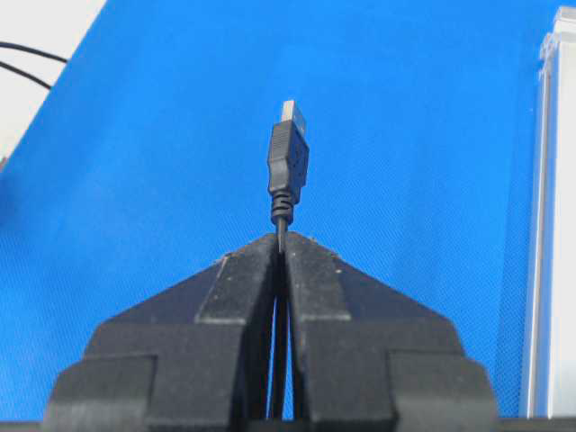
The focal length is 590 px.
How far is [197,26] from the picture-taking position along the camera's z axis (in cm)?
32.7

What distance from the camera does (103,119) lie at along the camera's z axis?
11.61 inches

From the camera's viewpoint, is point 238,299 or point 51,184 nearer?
point 238,299

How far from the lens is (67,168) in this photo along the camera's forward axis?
0.919ft

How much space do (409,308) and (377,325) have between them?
0.010m

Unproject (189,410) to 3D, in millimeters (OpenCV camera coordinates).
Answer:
(-11, 21, 66)

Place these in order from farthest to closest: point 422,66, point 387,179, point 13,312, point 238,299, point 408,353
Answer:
point 422,66
point 387,179
point 13,312
point 238,299
point 408,353

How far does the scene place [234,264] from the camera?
0.119m

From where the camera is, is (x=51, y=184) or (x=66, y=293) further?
(x=51, y=184)

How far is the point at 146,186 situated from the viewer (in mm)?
273

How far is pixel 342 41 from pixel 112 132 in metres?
0.131

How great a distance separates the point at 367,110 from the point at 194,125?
8.6 centimetres

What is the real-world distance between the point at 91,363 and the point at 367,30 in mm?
286

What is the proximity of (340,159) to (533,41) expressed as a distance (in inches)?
5.09

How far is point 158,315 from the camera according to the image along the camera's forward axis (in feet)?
0.279

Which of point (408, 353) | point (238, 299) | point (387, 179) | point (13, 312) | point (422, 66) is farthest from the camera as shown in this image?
point (422, 66)

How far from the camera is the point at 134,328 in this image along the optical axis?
8.0 centimetres

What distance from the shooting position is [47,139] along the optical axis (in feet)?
0.950

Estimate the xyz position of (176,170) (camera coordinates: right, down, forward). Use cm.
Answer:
(-5.1, -2.5, 27.8)

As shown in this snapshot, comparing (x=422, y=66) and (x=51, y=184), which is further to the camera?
(x=422, y=66)

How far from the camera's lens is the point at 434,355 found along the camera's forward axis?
7.4 centimetres

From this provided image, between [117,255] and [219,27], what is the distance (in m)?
0.147

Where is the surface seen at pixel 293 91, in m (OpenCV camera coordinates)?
(0.005, -0.068, 0.300)
